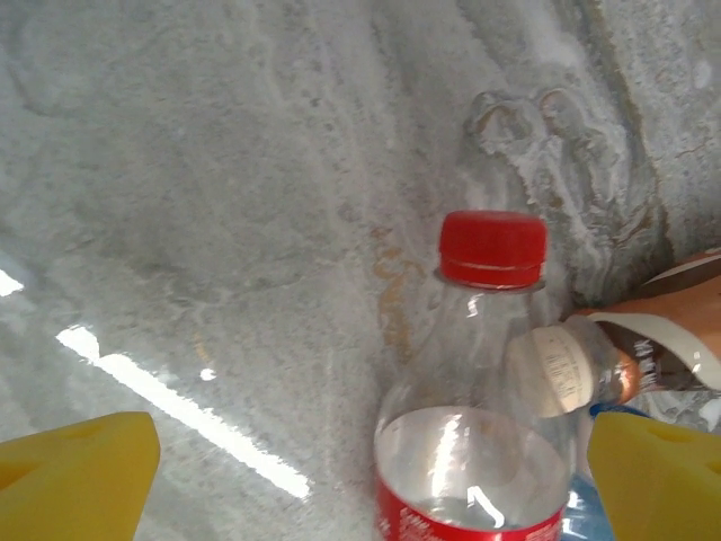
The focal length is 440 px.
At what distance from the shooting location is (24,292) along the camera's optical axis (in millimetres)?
120

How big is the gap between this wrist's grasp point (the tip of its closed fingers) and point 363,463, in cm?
8.9

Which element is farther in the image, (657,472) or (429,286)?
(429,286)

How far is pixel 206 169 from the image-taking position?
128mm

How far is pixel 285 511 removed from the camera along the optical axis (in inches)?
6.51

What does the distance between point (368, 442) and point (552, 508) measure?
6.9 cm

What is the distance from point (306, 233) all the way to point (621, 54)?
13.6cm

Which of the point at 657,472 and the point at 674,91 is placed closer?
the point at 657,472

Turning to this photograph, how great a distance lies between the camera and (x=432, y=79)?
143mm

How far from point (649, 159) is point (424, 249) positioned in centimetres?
10.7

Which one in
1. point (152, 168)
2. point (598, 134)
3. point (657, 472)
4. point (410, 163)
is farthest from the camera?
point (598, 134)

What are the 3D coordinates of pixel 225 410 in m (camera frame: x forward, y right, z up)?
(0.148, -0.047, -0.047)

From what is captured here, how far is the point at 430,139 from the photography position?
14.9cm

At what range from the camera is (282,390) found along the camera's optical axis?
15.3 centimetres

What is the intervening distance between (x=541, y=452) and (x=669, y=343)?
6.6cm

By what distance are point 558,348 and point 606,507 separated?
7.7cm

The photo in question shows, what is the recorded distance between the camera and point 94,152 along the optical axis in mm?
118

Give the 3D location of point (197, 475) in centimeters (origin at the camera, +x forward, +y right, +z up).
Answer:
(15.0, -5.8, -7.0)

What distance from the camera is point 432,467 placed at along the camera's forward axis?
127 millimetres

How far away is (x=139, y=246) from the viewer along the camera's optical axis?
127 millimetres

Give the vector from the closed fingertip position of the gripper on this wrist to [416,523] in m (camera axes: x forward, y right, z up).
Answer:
(0.032, 0.013, -0.037)

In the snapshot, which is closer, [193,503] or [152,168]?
[152,168]

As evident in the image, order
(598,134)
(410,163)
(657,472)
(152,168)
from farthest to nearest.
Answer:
(598,134)
(410,163)
(152,168)
(657,472)

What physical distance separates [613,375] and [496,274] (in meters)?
0.076

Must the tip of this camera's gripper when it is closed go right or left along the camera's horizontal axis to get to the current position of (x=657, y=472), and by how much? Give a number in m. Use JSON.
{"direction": "right", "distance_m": 0.046}

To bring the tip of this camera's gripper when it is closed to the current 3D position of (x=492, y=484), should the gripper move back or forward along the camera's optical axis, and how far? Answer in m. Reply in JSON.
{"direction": "forward", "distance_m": 0.030}

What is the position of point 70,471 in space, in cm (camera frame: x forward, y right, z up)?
(6.9, -4.6, -3.1)
